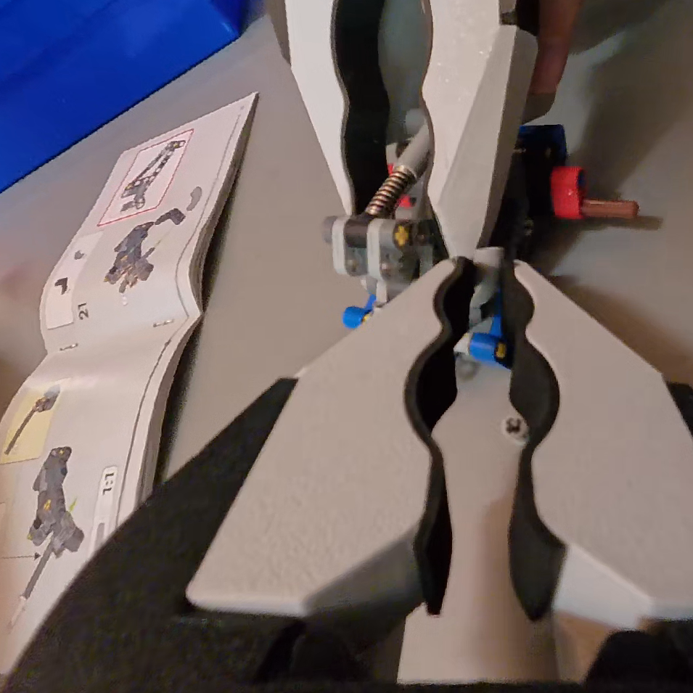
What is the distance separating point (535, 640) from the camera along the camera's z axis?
0.445 ft

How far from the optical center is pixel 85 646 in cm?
6.9

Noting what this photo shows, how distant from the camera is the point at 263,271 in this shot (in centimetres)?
25.9

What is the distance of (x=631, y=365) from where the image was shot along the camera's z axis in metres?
0.092

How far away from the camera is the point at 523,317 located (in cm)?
11.2

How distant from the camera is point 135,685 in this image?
2.52 inches

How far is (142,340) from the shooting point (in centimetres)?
28.1

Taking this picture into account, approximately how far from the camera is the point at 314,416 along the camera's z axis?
0.305ft

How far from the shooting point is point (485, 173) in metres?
0.139
